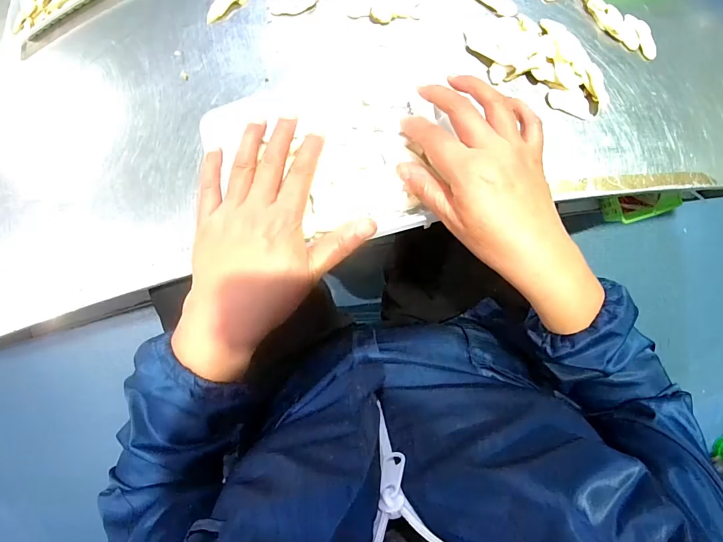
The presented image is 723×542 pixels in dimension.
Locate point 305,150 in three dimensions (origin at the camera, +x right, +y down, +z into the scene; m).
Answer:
(-0.044, -0.097, 0.315)

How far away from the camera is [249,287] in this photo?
26.6 cm

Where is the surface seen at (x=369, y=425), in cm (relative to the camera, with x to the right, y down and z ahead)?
(0.5, 8.2, 20.9)

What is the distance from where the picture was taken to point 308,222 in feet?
1.117

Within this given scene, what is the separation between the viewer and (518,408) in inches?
8.20

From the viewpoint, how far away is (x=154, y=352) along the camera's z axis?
0.275 metres

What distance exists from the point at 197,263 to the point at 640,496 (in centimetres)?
31.7

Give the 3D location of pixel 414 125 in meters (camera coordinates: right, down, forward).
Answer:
(0.041, -0.114, 0.303)

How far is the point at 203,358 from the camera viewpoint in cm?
26.2

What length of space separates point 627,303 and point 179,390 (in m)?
0.337

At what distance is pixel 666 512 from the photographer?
0.132m

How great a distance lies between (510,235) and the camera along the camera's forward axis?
26.3cm

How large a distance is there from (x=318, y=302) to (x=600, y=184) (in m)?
0.332

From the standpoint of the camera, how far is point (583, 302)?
10.47 inches

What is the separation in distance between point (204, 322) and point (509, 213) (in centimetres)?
21.7

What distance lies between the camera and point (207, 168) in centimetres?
30.4
